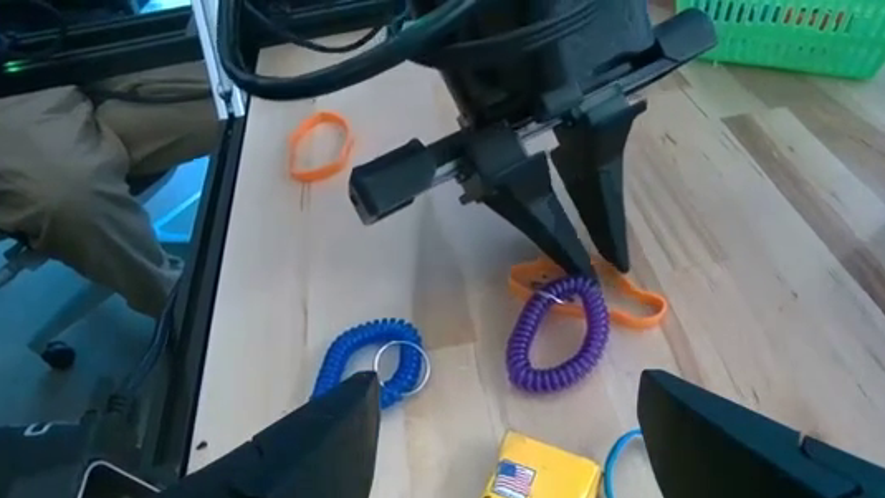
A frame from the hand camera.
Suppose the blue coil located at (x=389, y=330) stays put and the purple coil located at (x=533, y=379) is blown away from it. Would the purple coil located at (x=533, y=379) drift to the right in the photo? yes
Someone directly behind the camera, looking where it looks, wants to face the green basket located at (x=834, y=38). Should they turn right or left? right
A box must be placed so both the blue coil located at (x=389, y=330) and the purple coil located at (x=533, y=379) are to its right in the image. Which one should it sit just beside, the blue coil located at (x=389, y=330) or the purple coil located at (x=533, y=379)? the blue coil
